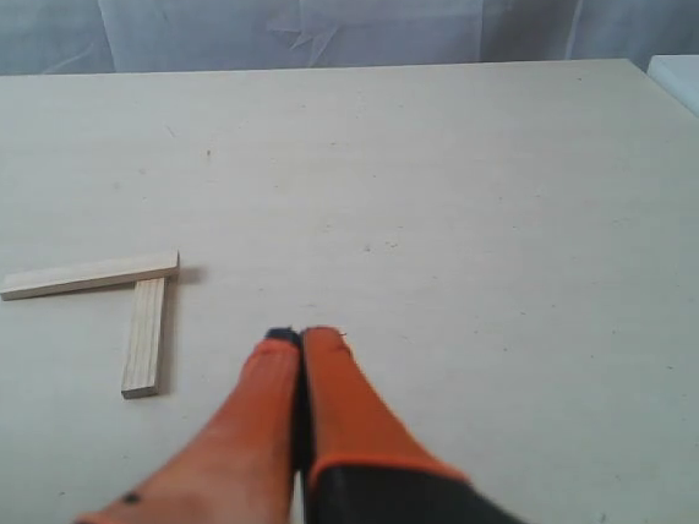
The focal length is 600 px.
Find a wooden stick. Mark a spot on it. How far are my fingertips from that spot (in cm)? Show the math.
Where the fingertips would meet: at (303, 372), depth ≈ 12.0 cm
Wooden stick: at (113, 272), depth ≈ 38.7 cm
Forward = object depth − fingertip depth = 38.7 − 12.0 = 26.7 cm
Right of the fingertips ≈ -12.3 cm
Down from the fingertips ≈ 0.7 cm
Total distance = √(forward² + right² + down²) = √(26.7² + (-12.3)² + 0.7²) = 29.4 cm
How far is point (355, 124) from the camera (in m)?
0.567
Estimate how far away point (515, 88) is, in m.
0.618
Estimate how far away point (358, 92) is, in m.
0.622
